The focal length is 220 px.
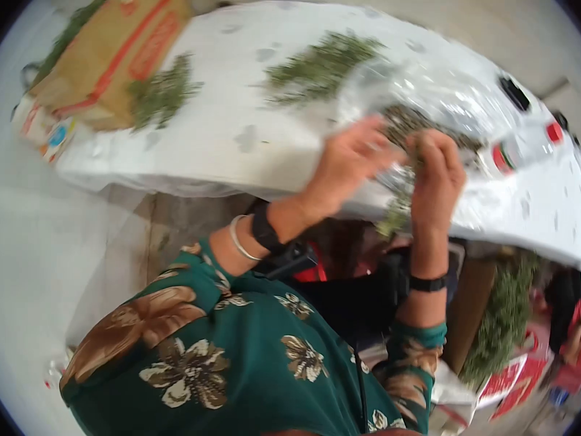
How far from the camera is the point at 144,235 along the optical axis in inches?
45.36

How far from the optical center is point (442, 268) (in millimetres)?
234

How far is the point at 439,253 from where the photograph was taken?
0.749ft

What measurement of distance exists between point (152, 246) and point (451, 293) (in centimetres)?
159.1

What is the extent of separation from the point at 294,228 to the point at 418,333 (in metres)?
0.248

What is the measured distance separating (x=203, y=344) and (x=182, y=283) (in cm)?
10.3

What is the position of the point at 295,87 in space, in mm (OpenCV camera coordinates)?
(8, -233, 350)

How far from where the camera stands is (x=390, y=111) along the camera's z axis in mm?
328

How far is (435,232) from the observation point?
8.64 inches

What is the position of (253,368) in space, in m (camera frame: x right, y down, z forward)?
(-0.032, 0.128, 0.156)

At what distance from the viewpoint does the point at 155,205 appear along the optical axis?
118.4 cm

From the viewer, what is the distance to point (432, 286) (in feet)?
0.800

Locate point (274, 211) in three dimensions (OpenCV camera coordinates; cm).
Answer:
(-1.9, -0.8, 26.4)

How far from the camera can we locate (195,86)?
351 millimetres

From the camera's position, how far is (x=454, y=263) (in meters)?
0.687
